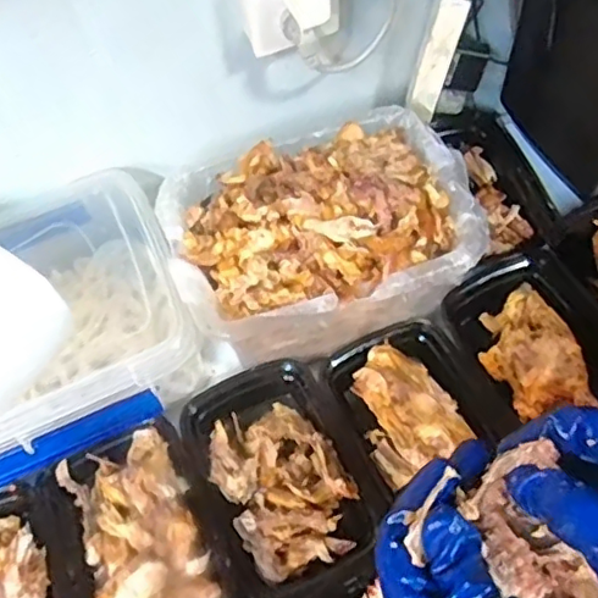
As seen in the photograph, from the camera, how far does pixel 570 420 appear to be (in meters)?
0.36

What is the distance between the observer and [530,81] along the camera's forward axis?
2.640 feet

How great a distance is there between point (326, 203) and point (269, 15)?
178mm

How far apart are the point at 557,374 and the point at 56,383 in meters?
0.50

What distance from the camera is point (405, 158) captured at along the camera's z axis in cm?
62.0

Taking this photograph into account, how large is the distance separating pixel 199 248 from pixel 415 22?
347 mm

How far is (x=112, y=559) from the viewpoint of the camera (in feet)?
2.04

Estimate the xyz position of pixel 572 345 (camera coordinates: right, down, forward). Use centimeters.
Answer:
(26.3, 4.5, 64.6)

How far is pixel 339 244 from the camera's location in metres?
0.59

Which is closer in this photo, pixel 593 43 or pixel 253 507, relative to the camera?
pixel 253 507

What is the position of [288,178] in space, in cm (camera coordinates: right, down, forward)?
(-0.9, -11.0, 62.1)

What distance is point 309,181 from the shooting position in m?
0.60

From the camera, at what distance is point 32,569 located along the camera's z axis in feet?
1.97

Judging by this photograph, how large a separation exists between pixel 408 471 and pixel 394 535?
28.2cm

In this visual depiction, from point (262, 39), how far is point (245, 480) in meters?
0.41

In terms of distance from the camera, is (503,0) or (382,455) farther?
(503,0)

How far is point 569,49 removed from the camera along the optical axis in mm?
746

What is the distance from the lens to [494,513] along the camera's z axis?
0.38 m

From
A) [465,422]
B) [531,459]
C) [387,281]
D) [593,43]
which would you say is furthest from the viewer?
[593,43]

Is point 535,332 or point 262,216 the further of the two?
point 535,332

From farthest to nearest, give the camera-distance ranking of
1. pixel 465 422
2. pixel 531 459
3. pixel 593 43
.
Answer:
pixel 593 43, pixel 465 422, pixel 531 459

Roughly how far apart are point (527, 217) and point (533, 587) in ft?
1.71

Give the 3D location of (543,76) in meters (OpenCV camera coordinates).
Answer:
(0.288, -0.262, 0.790)
